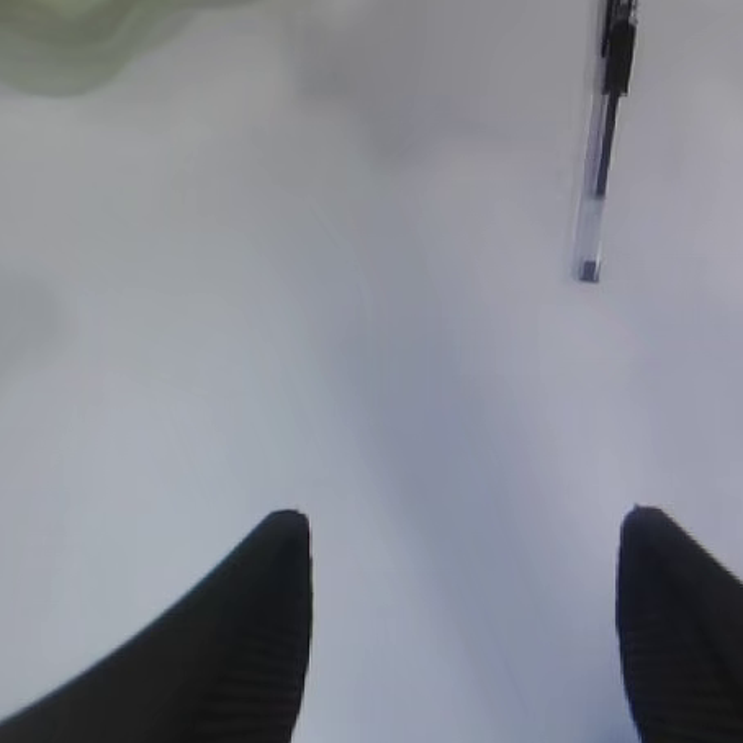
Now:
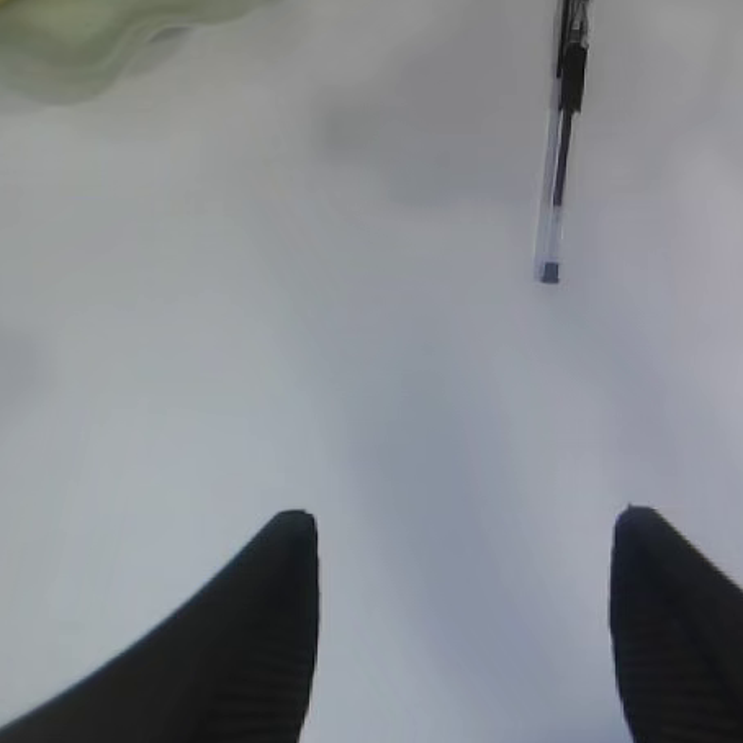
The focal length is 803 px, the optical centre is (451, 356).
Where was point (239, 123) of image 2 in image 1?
[258, 105]
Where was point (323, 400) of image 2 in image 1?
[346, 405]
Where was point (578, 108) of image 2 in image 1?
[625, 90]
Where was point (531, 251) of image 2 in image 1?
[568, 247]
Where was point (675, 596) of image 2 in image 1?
on the gripper
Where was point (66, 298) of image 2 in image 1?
[73, 297]
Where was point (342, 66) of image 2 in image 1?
[370, 41]
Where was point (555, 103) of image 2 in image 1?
[599, 85]
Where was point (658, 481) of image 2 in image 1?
[694, 491]
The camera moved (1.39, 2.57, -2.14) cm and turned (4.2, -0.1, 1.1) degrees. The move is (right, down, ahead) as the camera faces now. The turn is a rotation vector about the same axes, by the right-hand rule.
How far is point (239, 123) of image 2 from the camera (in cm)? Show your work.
Same point in image 1: (258, 105)
Lens distortion: small
With the camera's turn undone = (258, 105) rotated by (-4.2, 0.1, -1.1) degrees = (259, 172)
Disparity in y = 172 − 123 = 49 px
Pixels from centre = 172 − 356 = -184 px
Depth = (focal length × move down − pixels from centre × move ahead) ÷ disparity = (803 × 2.57 − (-184) × (-2.14)) ÷ 49 = (2063.71 − 393.76) ÷ 49 = 1669.95 ÷ 49 = 34.1 cm
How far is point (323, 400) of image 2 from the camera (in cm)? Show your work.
Same point in image 1: (346, 405)
Lens distortion: small
With the camera's turn undone = (346, 405) rotated by (-4.2, 0.1, -1.1) degrees = (348, 466)
Disparity in y = 466 − 400 = 66 px
Pixels from centre = 466 − 356 = 110 px
Depth = (focal length × move down − pixels from centre × move ahead) ÷ disparity = (803 × 2.57 − 110 × (-2.14)) ÷ 66 = (2063.71 − (-235.4)) ÷ 66 = 2299.11 ÷ 66 = 34.8 cm
